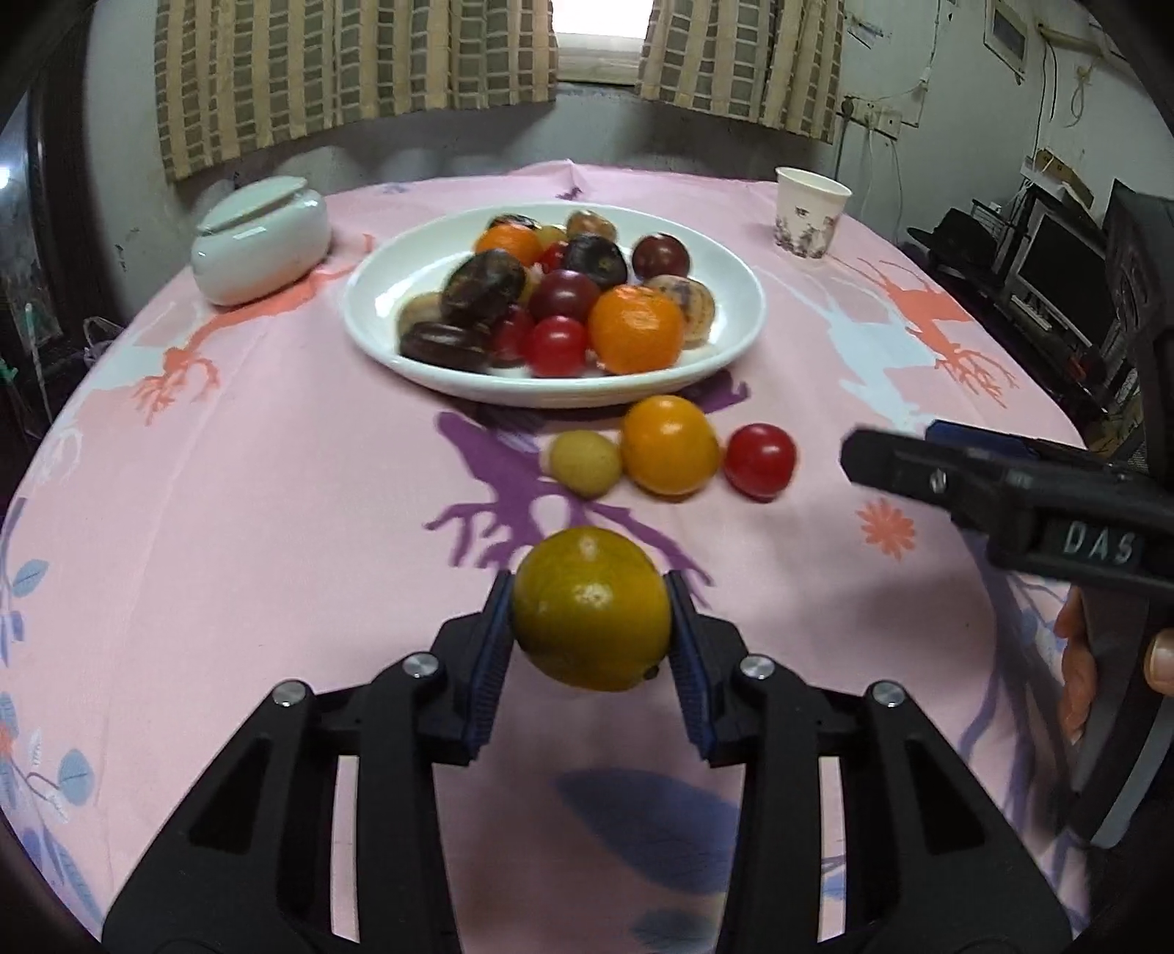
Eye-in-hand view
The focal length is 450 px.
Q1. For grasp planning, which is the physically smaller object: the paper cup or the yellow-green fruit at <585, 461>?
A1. The yellow-green fruit.

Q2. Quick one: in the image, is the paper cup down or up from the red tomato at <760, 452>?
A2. Up.

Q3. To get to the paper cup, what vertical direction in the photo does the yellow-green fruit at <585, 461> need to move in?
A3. Up.

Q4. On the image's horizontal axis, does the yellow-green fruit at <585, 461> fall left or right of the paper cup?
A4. Left.

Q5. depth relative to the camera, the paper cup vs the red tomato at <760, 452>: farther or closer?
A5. Farther.

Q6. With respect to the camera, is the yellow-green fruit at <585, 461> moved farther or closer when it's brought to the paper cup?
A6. Farther.

